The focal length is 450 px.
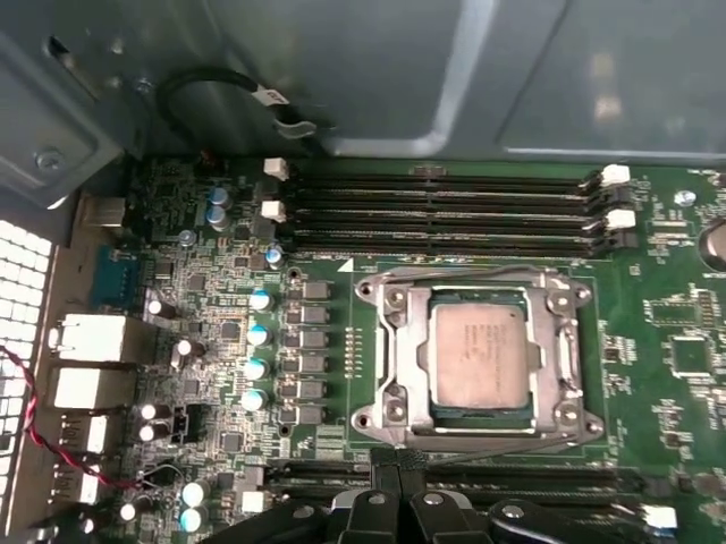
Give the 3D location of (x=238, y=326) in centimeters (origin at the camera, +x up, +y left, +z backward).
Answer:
(-2.1, 5.4, -19.4)

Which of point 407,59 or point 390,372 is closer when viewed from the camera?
point 407,59

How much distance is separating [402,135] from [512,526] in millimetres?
159

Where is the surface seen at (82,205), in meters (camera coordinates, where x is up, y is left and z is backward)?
(0.029, 0.112, -0.177)

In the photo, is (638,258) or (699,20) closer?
(699,20)

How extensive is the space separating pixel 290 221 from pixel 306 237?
1.1 centimetres

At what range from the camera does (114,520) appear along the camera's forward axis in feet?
0.576

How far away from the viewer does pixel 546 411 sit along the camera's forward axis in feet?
0.582

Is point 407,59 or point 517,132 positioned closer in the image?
point 407,59

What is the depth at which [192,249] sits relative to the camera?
20.2cm

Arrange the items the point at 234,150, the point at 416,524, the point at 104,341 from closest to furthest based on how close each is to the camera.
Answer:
1. the point at 416,524
2. the point at 104,341
3. the point at 234,150

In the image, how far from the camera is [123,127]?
160mm

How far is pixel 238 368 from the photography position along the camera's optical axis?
190 millimetres

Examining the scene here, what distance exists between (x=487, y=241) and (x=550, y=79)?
0.070m

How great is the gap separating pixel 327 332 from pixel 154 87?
115 mm

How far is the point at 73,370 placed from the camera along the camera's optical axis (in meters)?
0.162

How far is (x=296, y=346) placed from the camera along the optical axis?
19.0cm

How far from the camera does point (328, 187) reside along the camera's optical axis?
0.674 ft

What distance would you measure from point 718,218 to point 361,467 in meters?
0.191

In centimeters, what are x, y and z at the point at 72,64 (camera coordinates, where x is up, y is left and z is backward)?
(6.3, 8.5, -13.0)

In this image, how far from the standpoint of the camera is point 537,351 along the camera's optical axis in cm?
18.3

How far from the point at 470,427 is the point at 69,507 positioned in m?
0.156

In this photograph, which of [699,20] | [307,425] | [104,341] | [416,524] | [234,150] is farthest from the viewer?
[234,150]
